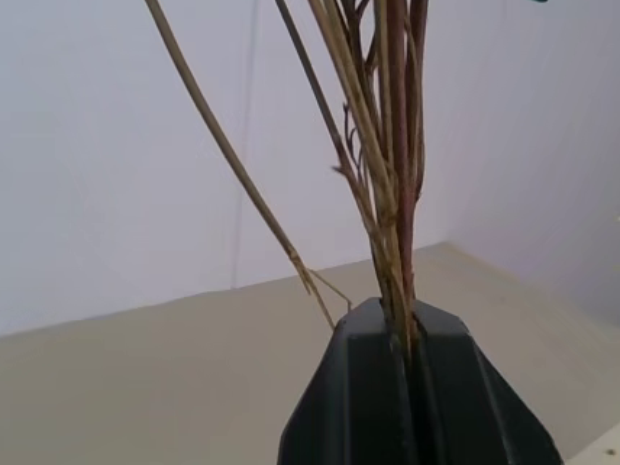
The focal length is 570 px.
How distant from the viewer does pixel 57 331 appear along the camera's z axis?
566 millimetres

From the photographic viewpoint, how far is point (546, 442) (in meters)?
0.064

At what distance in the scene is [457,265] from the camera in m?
0.869

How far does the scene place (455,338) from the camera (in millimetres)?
76

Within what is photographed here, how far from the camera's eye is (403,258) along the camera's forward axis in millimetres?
79

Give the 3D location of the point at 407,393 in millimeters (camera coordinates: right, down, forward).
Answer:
(12, 20, 69)

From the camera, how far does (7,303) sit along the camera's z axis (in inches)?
20.66

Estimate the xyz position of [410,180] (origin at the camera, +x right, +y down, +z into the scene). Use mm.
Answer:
(14, -7, 79)

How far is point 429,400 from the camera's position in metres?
0.067

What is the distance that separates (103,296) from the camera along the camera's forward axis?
58.4 cm

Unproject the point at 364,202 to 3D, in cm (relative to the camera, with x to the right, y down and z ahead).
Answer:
(0.8, -0.4, 8.3)

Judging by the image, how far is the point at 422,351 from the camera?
7.4cm
